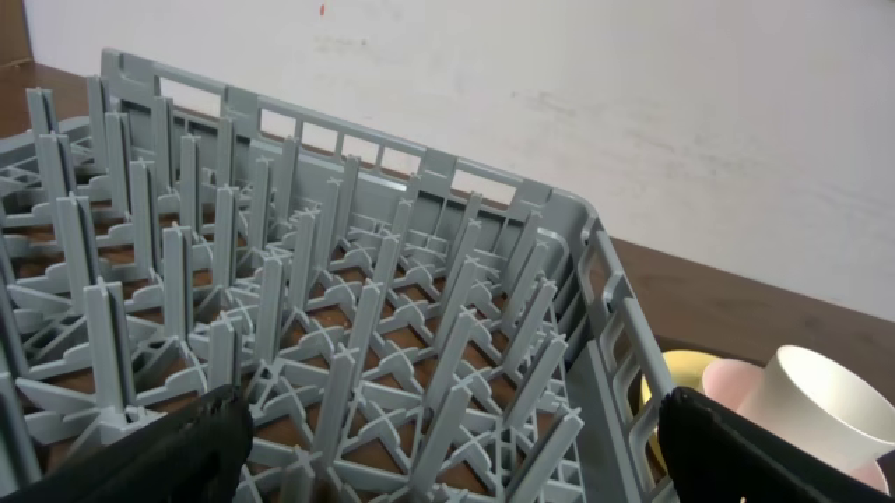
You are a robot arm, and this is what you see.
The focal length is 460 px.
The distance separating the pink bowl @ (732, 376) from the fingertips is 14.5 inches.
The distance separating the grey dish rack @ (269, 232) from the fingertips is 14.1 inches.
